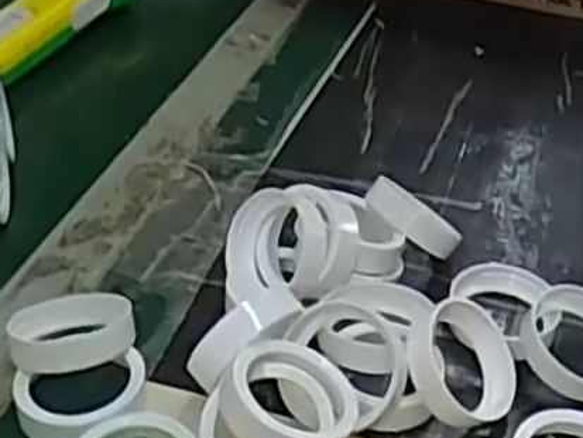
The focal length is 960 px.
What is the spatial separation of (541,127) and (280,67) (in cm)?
18.7

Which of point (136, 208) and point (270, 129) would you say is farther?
point (270, 129)

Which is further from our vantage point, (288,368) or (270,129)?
(270,129)

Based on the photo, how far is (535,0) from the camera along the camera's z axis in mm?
725

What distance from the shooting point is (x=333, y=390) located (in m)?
0.392

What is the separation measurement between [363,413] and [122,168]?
0.748 ft

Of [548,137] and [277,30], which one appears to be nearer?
[548,137]

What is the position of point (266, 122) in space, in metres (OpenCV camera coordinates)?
(-0.016, -0.062, 0.616)

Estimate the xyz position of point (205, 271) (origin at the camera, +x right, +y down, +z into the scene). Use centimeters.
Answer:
(-4.3, 2.7, 49.5)

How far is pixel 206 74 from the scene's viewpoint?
648 millimetres

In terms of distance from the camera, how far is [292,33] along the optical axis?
712mm

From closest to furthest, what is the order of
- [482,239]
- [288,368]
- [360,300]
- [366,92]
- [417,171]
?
[288,368] → [360,300] → [482,239] → [417,171] → [366,92]

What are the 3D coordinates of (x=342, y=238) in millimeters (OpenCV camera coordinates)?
(24, 9, 455)

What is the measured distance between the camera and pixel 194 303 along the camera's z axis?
1.556 ft

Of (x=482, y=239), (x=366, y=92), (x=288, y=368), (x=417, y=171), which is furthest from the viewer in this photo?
(x=366, y=92)

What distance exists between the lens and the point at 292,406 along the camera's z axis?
40.4 centimetres

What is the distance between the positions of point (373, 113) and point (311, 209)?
7.77 inches

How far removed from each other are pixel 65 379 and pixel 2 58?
28.3cm

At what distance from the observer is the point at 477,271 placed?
1.586ft

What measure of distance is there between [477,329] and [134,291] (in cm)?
17.0

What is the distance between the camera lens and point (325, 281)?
45.4cm

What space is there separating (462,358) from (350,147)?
0.190 metres

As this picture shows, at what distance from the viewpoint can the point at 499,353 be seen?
42.7 cm
